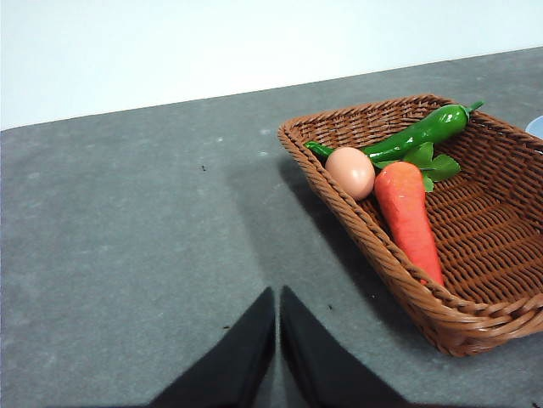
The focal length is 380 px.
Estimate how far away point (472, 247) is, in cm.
30.2
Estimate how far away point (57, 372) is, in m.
0.25
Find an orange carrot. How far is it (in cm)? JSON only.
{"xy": [408, 217], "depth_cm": 29.0}
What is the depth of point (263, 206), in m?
0.40
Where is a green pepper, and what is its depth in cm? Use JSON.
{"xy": [420, 134], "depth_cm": 39.3}
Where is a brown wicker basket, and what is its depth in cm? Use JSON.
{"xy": [475, 280], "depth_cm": 27.4}
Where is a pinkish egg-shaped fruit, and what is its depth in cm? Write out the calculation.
Pixel: (349, 172)
Edge pixels: (333, 151), (372, 190)
Size in the image = √((372 - 333)² + (190 - 151)²) = 55 px
True size ≈ 5.3 cm
Distance = focal length × true size / size in the image = 380 × 5.3 / 55 = 36.6 cm
